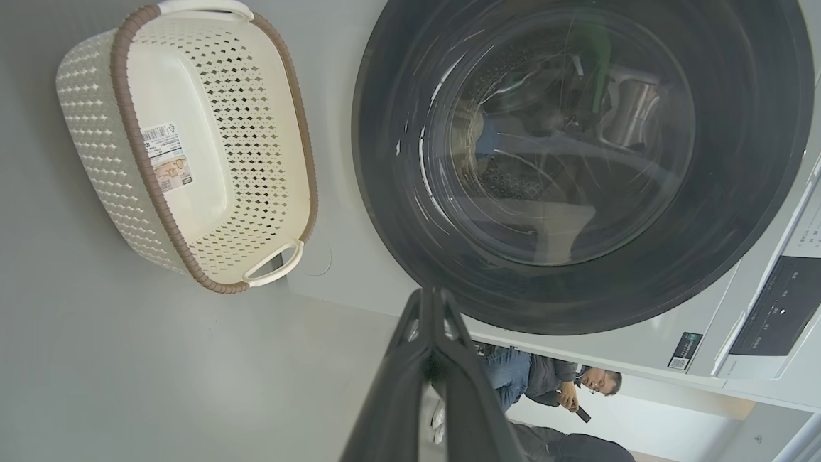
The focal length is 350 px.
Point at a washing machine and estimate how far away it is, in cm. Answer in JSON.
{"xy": [601, 160], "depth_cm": 42.0}
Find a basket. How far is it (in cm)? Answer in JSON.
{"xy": [178, 93], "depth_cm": 42.7}
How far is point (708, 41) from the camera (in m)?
0.315
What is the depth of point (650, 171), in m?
0.400
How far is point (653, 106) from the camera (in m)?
0.373
